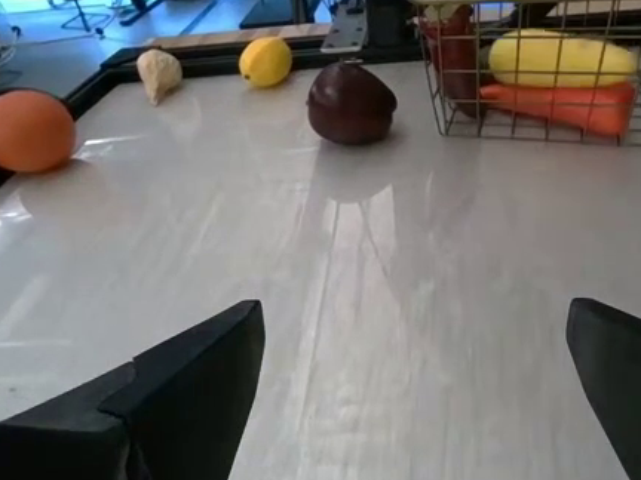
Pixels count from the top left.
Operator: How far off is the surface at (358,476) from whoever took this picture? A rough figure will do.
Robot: Approx. 212 mm
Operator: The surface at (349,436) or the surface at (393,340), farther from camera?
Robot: The surface at (393,340)
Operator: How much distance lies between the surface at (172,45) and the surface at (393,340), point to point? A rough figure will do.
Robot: Approx. 584 mm
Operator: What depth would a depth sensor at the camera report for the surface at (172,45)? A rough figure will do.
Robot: Approx. 685 mm
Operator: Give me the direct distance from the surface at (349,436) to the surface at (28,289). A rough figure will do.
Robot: Approx. 257 mm
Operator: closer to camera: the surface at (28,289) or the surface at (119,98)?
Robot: The surface at (28,289)
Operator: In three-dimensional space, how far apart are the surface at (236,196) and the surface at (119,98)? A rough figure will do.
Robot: Approx. 298 mm
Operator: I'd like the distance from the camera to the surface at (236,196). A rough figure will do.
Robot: Approx. 399 mm
